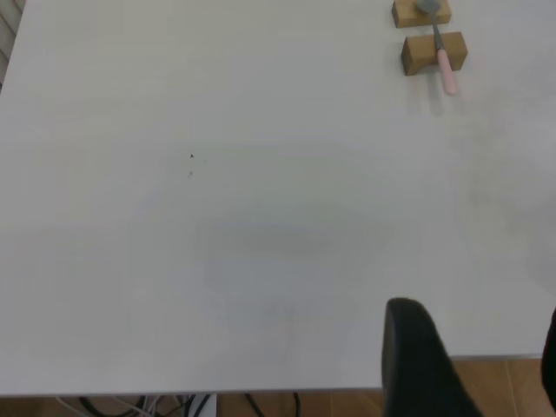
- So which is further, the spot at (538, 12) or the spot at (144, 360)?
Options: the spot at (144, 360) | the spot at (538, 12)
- the spot at (538, 12)
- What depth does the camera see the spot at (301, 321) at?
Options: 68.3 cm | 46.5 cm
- 46.5 cm
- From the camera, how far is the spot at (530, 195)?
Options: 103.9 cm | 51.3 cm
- 51.3 cm
